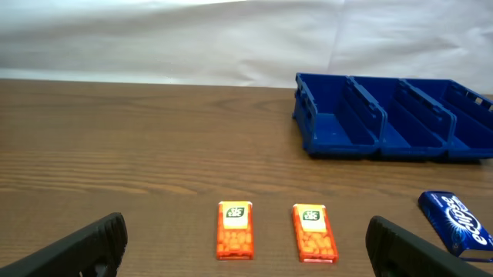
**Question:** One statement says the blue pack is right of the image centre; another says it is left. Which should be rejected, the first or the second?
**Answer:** The second.

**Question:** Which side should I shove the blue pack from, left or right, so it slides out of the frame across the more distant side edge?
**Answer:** Right.

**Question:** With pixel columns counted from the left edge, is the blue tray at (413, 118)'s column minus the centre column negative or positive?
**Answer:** Positive.

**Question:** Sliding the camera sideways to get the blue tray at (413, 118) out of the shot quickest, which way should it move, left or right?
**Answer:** Left.

